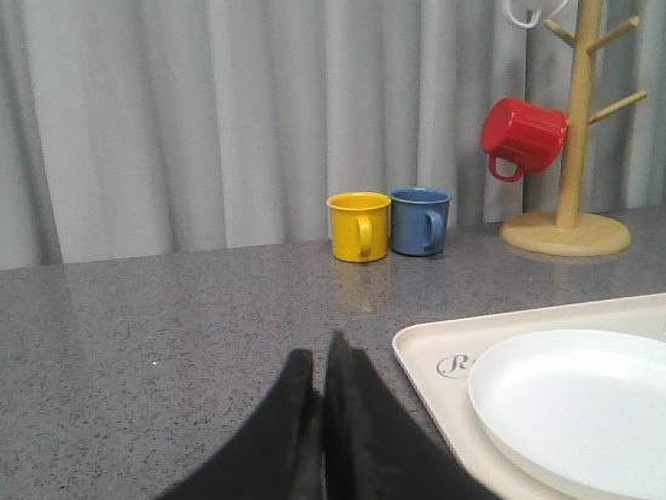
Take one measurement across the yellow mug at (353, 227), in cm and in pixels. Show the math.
Real size ≈ 6.5 cm
Edge pixels: (332, 227), (387, 227)
Size in pixels = 387 − 332 = 55 px
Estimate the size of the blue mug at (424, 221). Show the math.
Real size ≈ 6.7 cm
Edge pixels: (391, 221), (447, 221)
Size in pixels = 447 − 391 = 56 px
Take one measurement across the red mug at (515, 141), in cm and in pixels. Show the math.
Real size ≈ 9.2 cm
Edge pixels: (481, 132), (558, 152)
Size in pixels = √((558 − 481)² + (152 − 132)²) = 80 px
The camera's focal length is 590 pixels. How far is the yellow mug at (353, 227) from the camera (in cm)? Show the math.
Distance = focal length × real size / size in pixels = 590 × 6.5 / 55 = 69.7 cm
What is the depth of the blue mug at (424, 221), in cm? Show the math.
Distance = focal length × real size / size in pixels = 590 × 6.7 / 56 = 70.6 cm
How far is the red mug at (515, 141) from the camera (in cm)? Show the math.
Distance = focal length × real size / size in pixels = 590 × 9.2 / 80 = 67.8 cm
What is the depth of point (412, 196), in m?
0.732
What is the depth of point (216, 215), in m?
0.760
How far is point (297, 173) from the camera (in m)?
0.764
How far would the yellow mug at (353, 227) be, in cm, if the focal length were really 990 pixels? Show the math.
Distance = focal length × real size / size in pixels = 990 × 6.5 / 55 = 117.0 cm
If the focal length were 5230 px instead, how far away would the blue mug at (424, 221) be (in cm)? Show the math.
Distance = focal length × real size / size in pixels = 5230 × 6.7 / 56 = 625.7 cm
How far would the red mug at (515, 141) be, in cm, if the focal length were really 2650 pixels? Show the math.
Distance = focal length × real size / size in pixels = 2650 × 9.2 / 80 = 304.7 cm
